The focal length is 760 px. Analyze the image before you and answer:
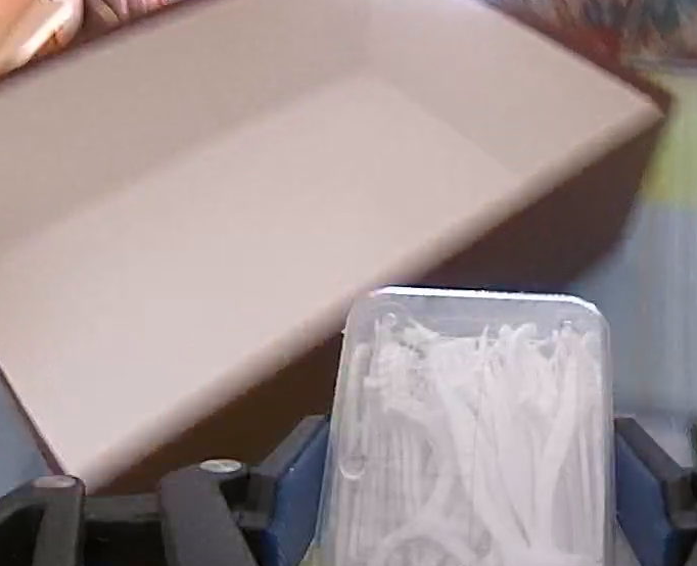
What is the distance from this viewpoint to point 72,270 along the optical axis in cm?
42.7

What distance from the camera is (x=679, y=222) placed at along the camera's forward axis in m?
0.465

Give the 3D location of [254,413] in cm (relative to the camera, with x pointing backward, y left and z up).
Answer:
(-25.6, 3.2, -4.4)

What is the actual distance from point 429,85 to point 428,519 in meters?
0.433

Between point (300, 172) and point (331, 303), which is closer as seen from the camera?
point (331, 303)

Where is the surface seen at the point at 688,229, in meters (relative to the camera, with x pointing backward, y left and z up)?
(-0.461, -0.221, 0.034)

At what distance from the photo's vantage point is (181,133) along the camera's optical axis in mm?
479

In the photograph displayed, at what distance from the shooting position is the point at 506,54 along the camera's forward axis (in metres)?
0.441

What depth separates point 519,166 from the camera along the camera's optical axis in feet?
1.578

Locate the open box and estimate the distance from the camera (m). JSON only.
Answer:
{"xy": [285, 129], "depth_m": 0.514}

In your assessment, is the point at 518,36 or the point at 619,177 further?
the point at 518,36

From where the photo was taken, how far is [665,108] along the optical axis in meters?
0.360

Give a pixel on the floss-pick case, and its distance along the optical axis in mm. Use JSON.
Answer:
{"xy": [474, 456], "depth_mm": 123}

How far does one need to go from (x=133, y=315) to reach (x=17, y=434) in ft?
0.308

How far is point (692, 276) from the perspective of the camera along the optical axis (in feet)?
1.423

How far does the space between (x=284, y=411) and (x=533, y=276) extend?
0.156 m

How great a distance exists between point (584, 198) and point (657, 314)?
112 mm

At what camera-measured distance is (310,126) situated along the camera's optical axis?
0.518 m

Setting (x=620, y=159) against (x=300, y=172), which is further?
(x=300, y=172)
